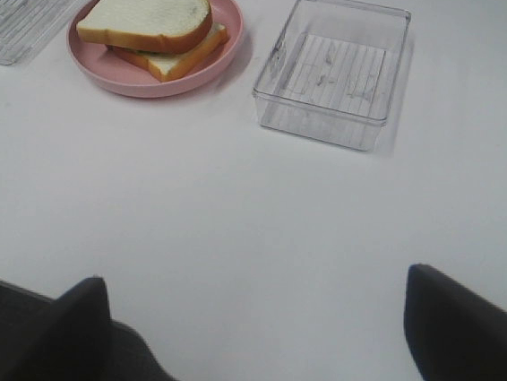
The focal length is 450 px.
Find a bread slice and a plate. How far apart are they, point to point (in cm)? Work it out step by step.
Bread slice: at (167, 20), depth ≈ 49.2 cm
Plate: at (118, 76), depth ≈ 51.4 cm
Gap across the image ≈ 8.3 cm
Depth gap = 51.4 - 49.2 = 2.2 cm
Total distance = √(gap across the image² + depth gap²) = √(8.3² + 2.2²) = 8.6 cm
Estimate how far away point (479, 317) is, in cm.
8.9
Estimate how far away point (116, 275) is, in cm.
37.3
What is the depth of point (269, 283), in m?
0.369
